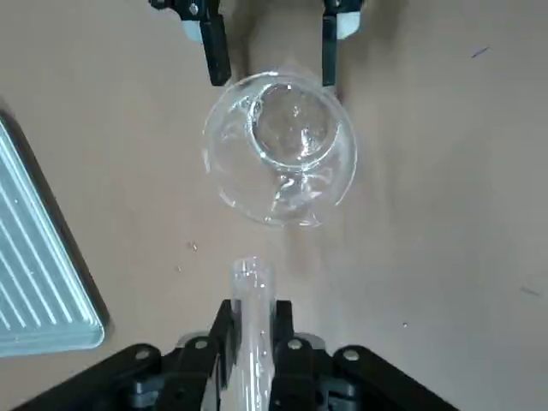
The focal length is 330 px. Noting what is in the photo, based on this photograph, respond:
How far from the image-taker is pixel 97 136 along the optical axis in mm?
270

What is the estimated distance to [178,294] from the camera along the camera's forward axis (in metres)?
0.324

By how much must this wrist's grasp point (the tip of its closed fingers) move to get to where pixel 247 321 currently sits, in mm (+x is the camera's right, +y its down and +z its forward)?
(-4, -3, -13)

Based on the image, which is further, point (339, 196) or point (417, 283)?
point (417, 283)

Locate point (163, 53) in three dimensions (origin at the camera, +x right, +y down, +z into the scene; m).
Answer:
(-0.081, -0.114, 0.240)

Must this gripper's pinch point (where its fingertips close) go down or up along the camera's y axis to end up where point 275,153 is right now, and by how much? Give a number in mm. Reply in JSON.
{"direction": "up", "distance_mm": 94}

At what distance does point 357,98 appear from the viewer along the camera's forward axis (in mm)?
238

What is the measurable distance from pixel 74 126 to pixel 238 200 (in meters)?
0.146

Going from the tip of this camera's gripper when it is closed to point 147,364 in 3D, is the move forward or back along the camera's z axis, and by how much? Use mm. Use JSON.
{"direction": "back", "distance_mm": 55}

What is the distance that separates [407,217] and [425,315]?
0.336 ft

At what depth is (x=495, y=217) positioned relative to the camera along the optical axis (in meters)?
0.261

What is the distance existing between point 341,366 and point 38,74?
0.980 feet

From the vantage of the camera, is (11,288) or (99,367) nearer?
(99,367)

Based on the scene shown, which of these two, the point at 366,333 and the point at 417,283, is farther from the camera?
the point at 366,333

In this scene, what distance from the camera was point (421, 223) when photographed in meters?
0.270

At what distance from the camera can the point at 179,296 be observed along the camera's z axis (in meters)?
0.325

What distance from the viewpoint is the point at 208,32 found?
0.181 m

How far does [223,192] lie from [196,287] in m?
0.103

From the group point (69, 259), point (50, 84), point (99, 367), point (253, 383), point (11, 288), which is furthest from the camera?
point (11, 288)

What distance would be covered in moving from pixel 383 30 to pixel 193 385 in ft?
0.765

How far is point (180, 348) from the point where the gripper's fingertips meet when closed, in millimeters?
52

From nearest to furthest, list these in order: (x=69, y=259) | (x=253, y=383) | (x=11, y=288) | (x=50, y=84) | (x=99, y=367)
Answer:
(x=99, y=367), (x=253, y=383), (x=50, y=84), (x=69, y=259), (x=11, y=288)

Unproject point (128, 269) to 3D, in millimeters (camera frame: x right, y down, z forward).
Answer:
(-142, 57, 319)

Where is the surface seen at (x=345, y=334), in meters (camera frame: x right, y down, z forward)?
(0.068, 0.120, 0.321)

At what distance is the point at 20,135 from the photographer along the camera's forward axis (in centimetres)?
27.7

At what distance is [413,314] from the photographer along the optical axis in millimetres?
304

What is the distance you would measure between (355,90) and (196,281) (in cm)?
21.7
